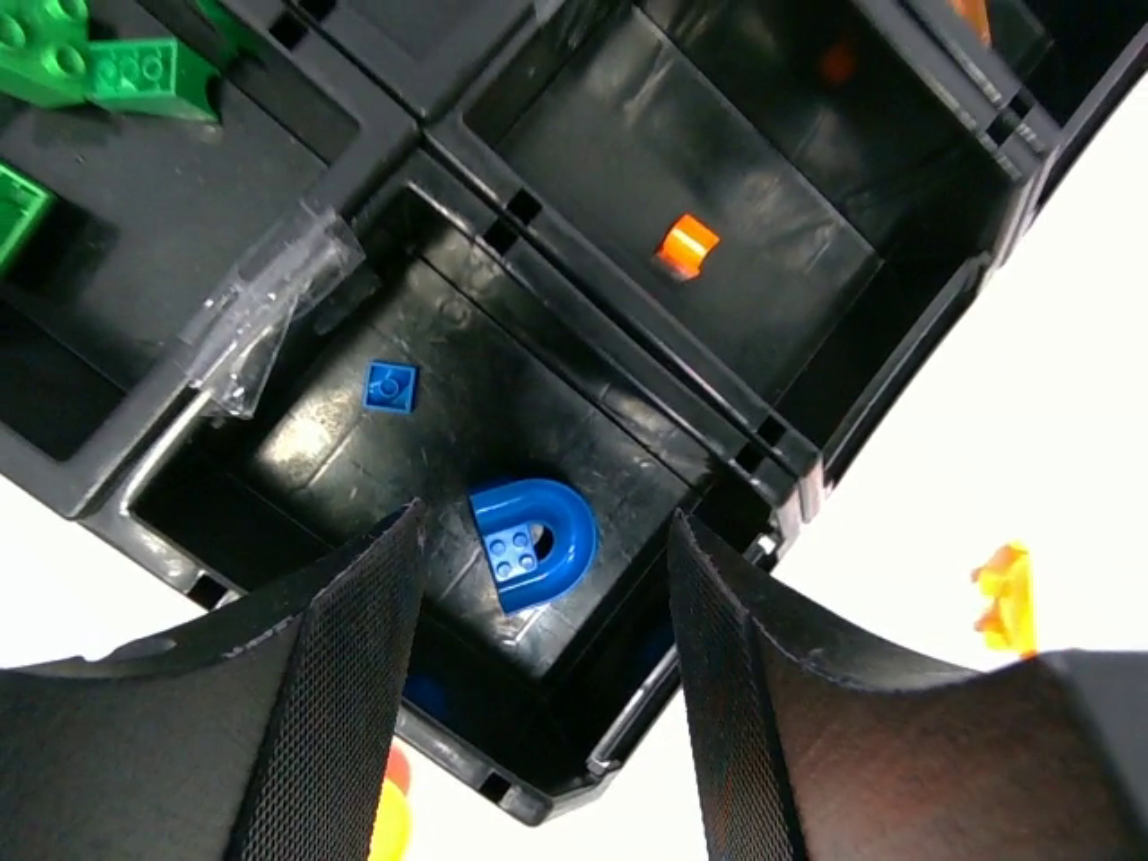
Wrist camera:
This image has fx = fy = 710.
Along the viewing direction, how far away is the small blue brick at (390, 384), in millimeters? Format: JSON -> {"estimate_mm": 238}
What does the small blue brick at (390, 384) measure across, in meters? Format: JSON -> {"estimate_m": 0.016}
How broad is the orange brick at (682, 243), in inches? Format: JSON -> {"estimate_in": 0.6}
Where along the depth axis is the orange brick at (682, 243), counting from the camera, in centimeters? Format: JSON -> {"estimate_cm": 25.2}
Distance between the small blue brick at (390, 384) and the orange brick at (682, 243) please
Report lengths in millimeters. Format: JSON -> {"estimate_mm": 115}
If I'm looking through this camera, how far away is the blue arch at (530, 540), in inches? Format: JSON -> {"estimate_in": 9.5}
